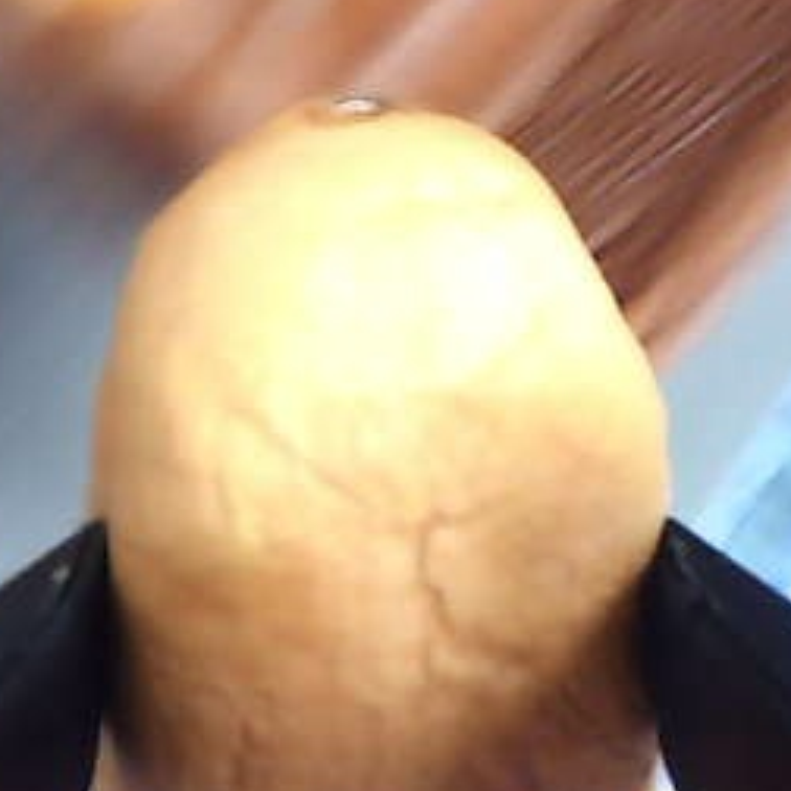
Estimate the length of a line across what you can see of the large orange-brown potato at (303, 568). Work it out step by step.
True size ≈ 4.4 cm
Endpoints: (114, 568), (641, 568)
Size in pixels = 641 - 114 = 527 px
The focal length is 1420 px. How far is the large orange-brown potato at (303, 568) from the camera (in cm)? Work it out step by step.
Depth = focal length · true size / size in pixels = 1420 · 4.4 / 527 = 11.9 cm
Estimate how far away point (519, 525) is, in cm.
11.2
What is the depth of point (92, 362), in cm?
34.9
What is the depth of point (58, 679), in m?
0.110
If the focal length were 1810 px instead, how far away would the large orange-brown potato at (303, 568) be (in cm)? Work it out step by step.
Depth = focal length · true size / size in pixels = 1810 · 4.4 / 527 = 15.1 cm
